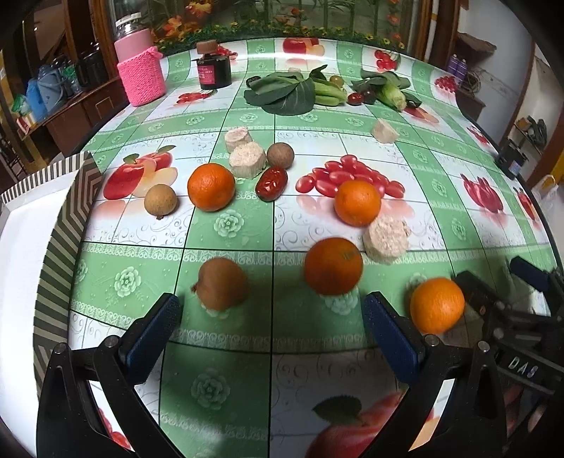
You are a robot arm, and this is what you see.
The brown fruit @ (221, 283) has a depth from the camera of ten centimetres.
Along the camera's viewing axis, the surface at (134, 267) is twelve centimetres out.
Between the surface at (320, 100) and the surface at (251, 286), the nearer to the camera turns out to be the surface at (251, 286).
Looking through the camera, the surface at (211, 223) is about fourteen centimetres away.
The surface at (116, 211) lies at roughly fifteen centimetres from the camera.
